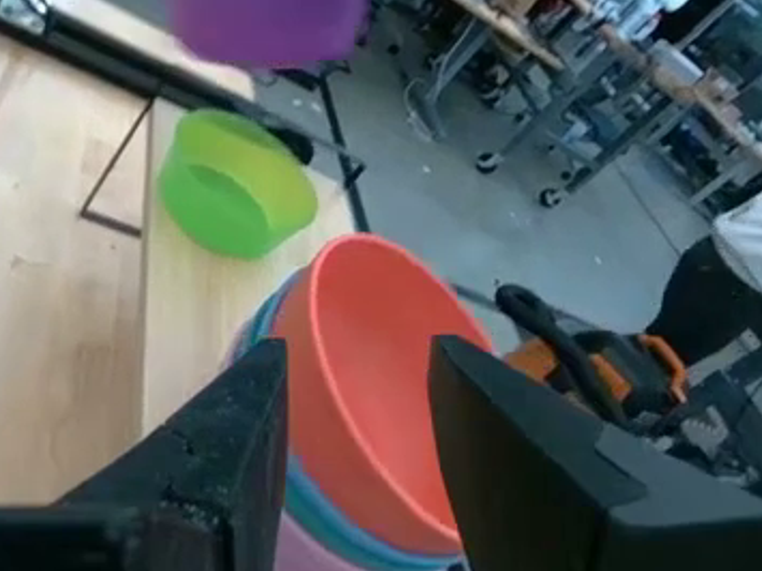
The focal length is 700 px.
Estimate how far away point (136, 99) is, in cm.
82.3
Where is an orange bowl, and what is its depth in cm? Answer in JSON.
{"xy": [368, 305], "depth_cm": 33.9}
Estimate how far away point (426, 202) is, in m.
3.241
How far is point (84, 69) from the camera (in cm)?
79.7
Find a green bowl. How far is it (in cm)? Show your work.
Pixel: (235, 187)
Opposite edges: (176, 131), (284, 239)
Size in pixels = sqrt((284 - 176)^2 + (239 - 131)^2) = 153 px
Physical size: about 10.7 cm
Distance = focal length * physical size / size in pixels = 700 * 10.7 / 153 = 49.0 cm
